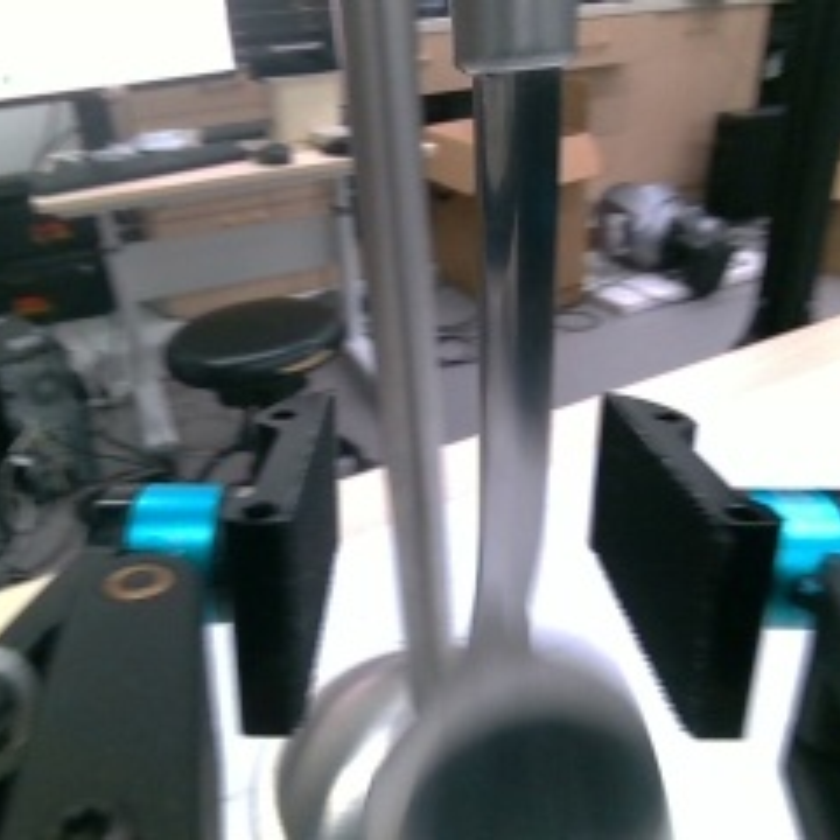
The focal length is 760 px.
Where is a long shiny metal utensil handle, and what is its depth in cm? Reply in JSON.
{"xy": [397, 250], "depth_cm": 20.0}
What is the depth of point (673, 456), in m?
0.088
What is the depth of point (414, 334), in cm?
21.1
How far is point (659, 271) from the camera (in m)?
2.497
